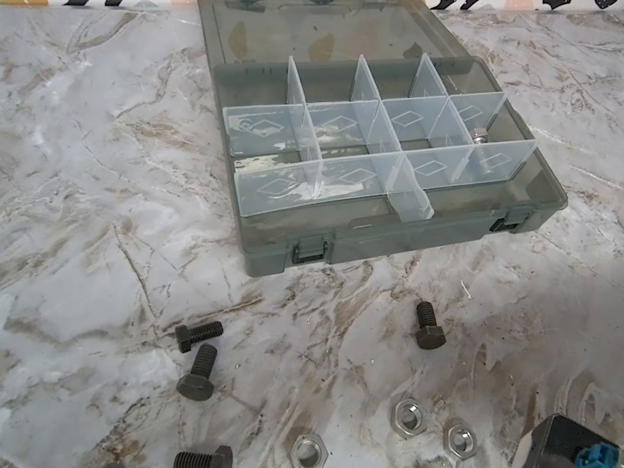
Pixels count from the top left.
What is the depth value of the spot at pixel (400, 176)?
Roughly 36.4 centimetres.
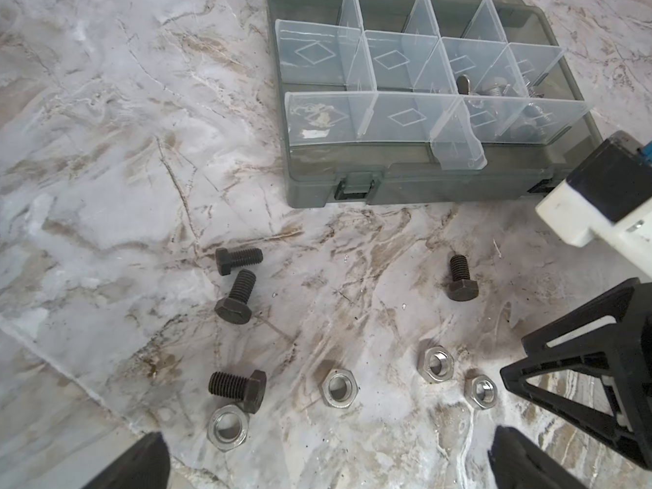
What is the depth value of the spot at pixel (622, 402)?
Roughly 15.5 centimetres.
